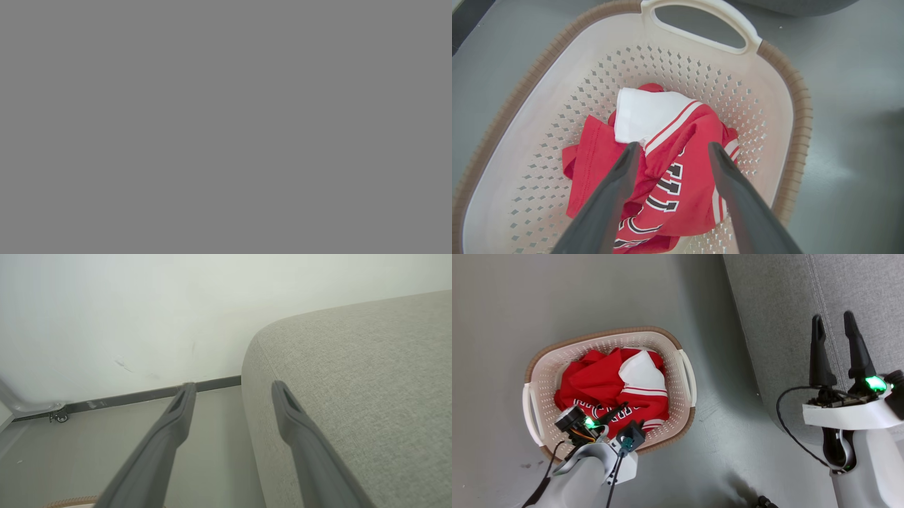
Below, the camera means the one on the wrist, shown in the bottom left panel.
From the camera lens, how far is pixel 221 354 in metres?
0.72

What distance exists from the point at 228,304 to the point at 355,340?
44.5 centimetres

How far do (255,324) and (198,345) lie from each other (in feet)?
0.70

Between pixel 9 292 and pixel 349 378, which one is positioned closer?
pixel 349 378

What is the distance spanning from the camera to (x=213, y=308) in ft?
2.02

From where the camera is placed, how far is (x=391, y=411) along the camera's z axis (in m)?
0.16

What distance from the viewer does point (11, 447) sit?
0.71 metres

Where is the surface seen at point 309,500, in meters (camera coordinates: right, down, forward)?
(0.028, 0.040, 0.065)

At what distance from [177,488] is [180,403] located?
50.7cm

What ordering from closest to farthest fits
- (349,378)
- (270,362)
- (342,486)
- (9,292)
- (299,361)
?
(342,486), (349,378), (299,361), (270,362), (9,292)

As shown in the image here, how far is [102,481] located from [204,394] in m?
0.43

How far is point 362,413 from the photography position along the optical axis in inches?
6.61

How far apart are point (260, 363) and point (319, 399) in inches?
5.11

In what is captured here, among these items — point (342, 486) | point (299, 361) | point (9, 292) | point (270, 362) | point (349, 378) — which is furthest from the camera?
point (9, 292)

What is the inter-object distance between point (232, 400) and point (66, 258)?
65.8cm

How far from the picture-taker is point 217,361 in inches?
29.19

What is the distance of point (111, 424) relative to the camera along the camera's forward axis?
0.73 meters

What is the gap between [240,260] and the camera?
54.0cm

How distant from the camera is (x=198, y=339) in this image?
0.68 meters

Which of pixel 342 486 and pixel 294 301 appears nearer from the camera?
pixel 342 486

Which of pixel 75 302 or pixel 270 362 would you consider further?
pixel 75 302

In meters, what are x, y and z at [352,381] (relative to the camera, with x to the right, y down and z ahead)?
(0.128, 0.000, 0.196)

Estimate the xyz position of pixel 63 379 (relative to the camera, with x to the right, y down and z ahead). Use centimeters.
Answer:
(-62.6, -0.7, 72.4)
